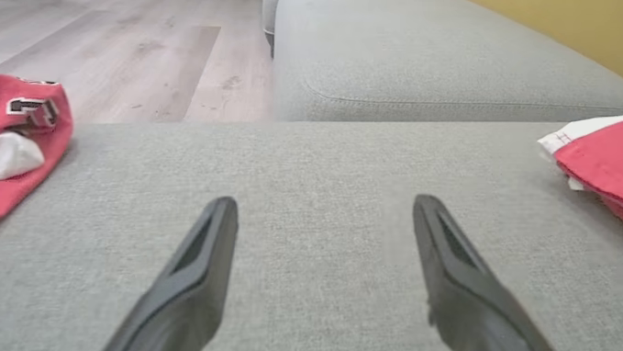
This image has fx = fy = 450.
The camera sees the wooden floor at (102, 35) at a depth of 2014 mm.
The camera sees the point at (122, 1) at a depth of 2686 mm.
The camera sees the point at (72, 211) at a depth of 268 mm.
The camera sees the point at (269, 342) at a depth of 191 mm.
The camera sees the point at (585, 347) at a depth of 191 mm.
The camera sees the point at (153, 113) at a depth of 1308 mm.
